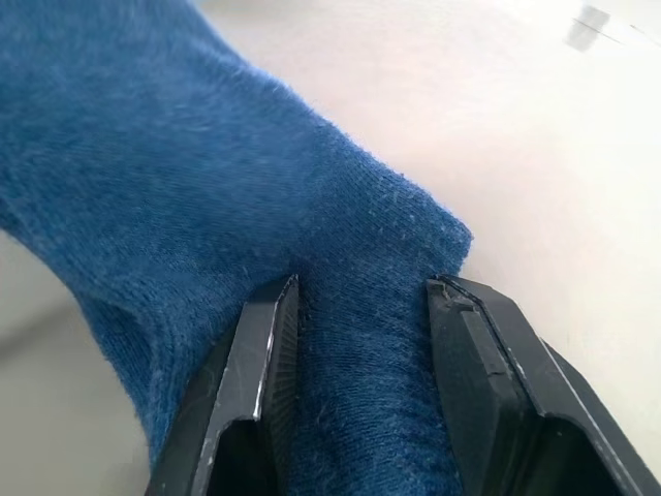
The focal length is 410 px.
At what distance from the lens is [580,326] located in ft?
0.352

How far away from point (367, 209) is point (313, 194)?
0.014 metres

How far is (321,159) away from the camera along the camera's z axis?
106 mm

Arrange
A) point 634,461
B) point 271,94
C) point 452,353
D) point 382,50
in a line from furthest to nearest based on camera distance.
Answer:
point 382,50, point 271,94, point 452,353, point 634,461

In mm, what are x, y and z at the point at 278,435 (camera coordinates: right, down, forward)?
(-8, 30, 65)

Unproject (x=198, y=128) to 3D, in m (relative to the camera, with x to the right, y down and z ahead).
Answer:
(-0.032, -0.030, 0.103)

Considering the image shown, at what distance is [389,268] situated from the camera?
0.317 ft

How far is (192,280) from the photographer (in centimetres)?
8.7

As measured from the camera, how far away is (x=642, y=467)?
52mm

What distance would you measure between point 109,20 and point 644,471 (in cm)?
14.6

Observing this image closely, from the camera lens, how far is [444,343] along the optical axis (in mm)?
80

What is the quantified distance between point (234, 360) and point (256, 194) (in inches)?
1.82

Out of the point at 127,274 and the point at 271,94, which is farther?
the point at 271,94

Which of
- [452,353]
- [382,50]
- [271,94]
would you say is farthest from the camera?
[382,50]

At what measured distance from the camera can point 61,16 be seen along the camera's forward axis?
105 mm

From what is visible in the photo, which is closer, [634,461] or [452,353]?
[634,461]

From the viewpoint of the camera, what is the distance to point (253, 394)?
0.061 m

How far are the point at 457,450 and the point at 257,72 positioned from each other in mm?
106

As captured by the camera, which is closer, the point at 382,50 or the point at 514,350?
the point at 514,350

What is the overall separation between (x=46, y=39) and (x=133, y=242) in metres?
0.060

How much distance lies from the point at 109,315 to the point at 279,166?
52 millimetres

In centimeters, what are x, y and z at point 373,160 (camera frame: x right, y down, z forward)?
(1.2, -2.2, 10.4)

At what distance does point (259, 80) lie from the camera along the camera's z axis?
0.114 m
